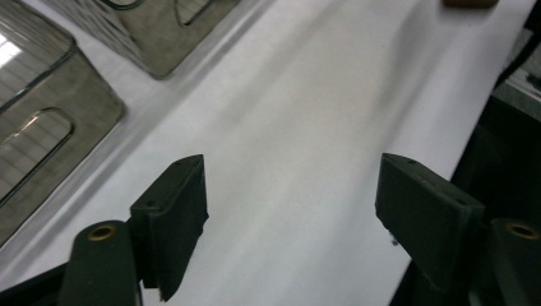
The segment joining the surface at (488, 151) and the surface at (391, 166) has a length of 26.6 cm.
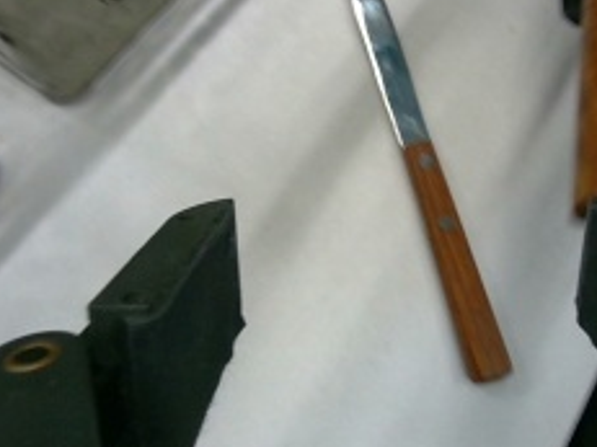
The segment joining the surface at (419, 195) and the surface at (127, 215) has a length of 11.5 cm.
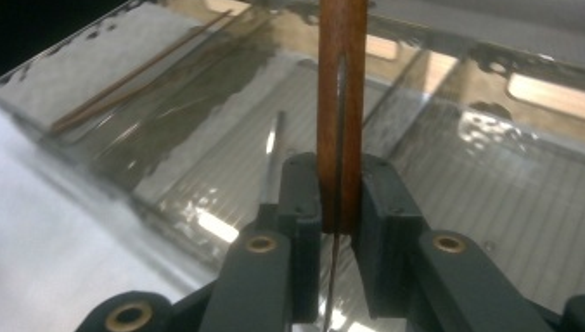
The segment joining the surface at (345, 308) and the surface at (514, 210) has a length of 15.3 cm.
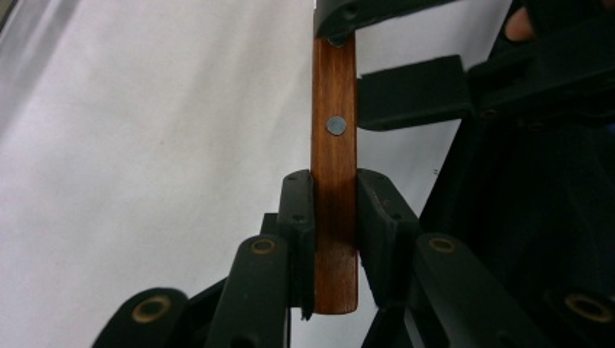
The segment joining the surface at (122, 31) and the surface at (321, 158) has a length of 14.3 cm.
